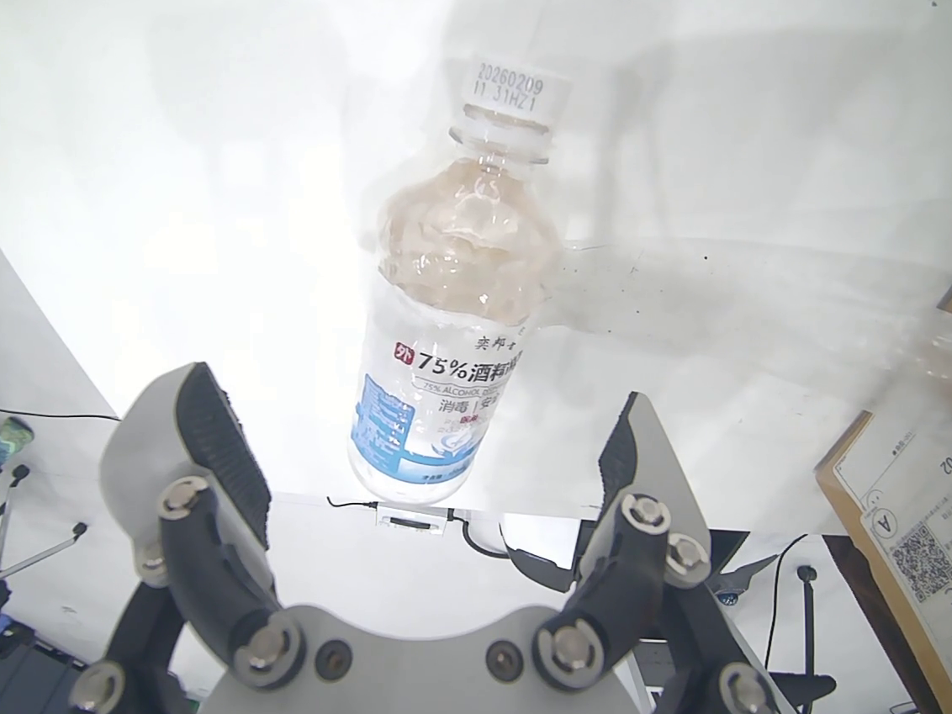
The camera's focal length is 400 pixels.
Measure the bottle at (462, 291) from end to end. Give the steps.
Actual size ~ 16.8 cm
Opposite edges: (430, 503), (498, 62)
Apparent size = sqrt((498 - 430)**2 + (503 - 62)**2) = 446 px
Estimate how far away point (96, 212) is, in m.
0.183
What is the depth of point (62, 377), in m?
1.226
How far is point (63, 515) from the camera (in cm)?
184.5
